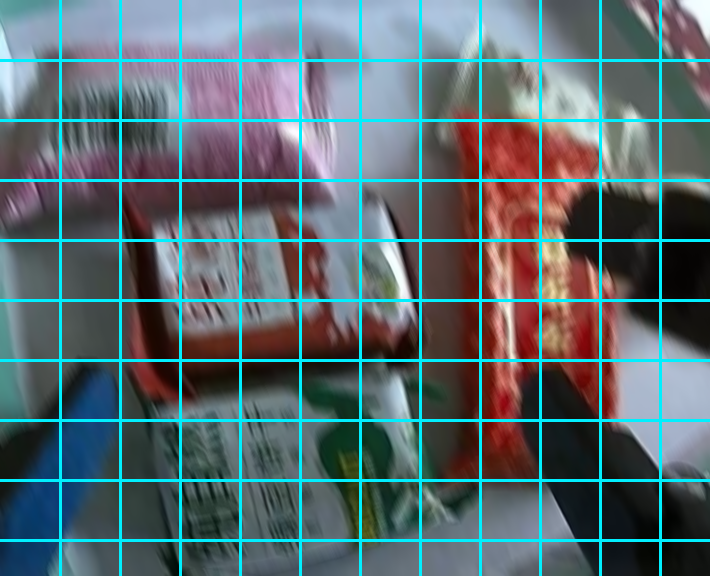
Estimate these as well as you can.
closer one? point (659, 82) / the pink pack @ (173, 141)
pink pack @ (173, 141)

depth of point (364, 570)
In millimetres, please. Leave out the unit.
137

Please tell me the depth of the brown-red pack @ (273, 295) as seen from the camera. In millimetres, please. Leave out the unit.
134

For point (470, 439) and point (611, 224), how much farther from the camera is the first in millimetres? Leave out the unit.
38

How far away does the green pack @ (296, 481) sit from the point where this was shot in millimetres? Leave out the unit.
117

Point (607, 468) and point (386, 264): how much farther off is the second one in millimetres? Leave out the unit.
64

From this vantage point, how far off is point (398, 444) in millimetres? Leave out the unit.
124

